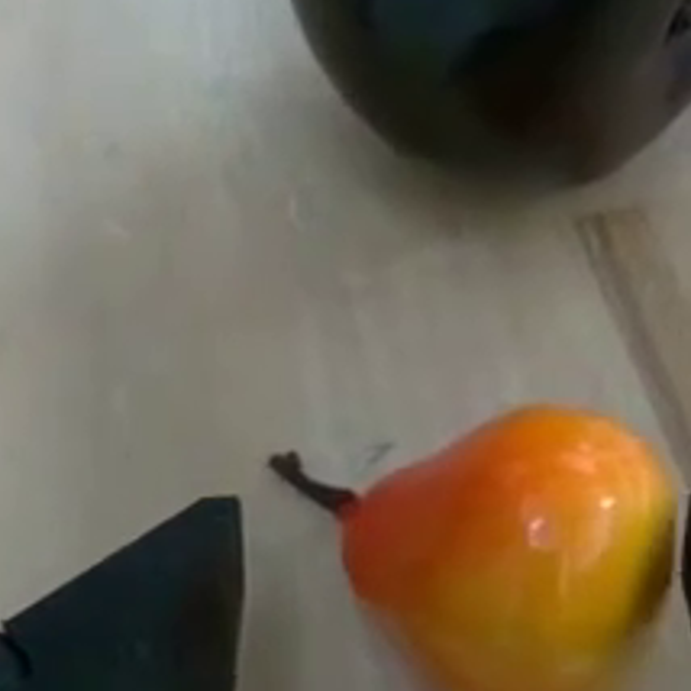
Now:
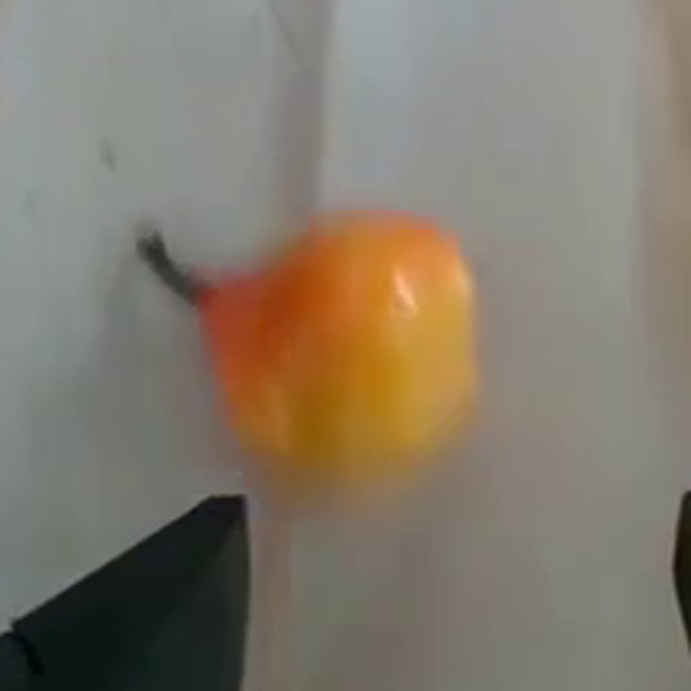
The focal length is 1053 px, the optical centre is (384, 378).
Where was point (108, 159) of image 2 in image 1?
out of view
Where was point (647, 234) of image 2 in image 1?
out of view
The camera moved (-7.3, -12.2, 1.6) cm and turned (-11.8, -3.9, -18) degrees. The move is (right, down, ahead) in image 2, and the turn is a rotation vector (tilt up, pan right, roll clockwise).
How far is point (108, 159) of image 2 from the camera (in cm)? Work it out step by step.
In image 1: out of view, so can't triangulate
Depth by eye ~ 14.7 cm
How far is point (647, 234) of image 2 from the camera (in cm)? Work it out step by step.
In image 1: out of view, so can't triangulate
Depth by eye ~ 14.8 cm
